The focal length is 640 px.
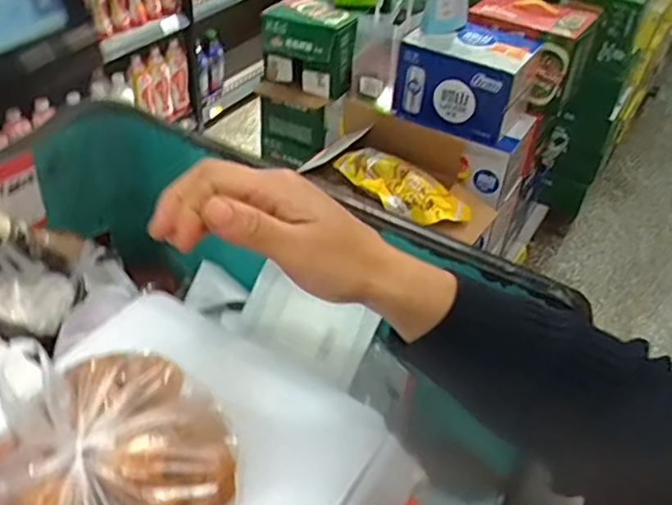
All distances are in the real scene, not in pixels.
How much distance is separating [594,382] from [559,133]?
172.6cm

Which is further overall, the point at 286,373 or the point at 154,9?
the point at 154,9

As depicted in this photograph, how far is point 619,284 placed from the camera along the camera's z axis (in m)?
2.12

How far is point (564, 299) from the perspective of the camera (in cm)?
49.6

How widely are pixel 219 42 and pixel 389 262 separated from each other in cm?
250.5

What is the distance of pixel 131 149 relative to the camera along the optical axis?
653mm

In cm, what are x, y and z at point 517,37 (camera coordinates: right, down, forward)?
(43.8, -52.0, 154.6)

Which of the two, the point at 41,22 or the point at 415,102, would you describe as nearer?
the point at 41,22

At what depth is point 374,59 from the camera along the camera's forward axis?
1.61 meters

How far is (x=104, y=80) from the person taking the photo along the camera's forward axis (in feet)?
7.51

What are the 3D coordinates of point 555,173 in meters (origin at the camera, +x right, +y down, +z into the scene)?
(0.727, -0.262, 2.125)

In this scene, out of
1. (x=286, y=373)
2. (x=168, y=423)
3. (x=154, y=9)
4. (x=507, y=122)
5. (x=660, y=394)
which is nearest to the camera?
(x=660, y=394)

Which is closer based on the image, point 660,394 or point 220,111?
point 660,394

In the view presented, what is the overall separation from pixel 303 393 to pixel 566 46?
1.26 m

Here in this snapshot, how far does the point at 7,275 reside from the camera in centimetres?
57.2

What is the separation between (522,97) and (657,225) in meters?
1.20

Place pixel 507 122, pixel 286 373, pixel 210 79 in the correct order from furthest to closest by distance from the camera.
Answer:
pixel 210 79 > pixel 507 122 > pixel 286 373

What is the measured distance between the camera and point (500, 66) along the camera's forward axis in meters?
1.41

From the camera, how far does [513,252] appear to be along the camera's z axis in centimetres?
205.7

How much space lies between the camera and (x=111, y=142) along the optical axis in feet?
2.14

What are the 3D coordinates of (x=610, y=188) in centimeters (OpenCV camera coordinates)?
(110.8, -25.7, 258.8)

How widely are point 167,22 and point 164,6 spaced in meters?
0.05

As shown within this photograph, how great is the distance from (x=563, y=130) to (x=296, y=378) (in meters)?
1.69
